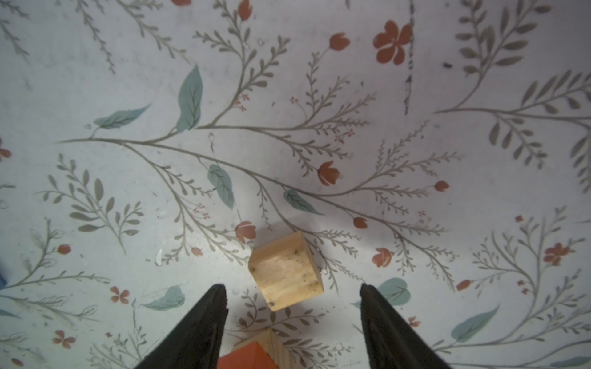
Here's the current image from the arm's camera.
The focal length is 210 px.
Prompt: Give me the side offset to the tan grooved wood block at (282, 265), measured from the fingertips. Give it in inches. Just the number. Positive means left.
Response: +0.2

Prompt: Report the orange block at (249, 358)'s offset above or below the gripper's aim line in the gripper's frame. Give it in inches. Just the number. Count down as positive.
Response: +1.5

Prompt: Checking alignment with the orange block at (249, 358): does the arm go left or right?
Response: left

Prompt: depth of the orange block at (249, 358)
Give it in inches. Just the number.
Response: 4.2

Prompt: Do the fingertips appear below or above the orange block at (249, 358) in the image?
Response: above

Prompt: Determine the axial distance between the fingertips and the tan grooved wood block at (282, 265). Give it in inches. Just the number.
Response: 0.5

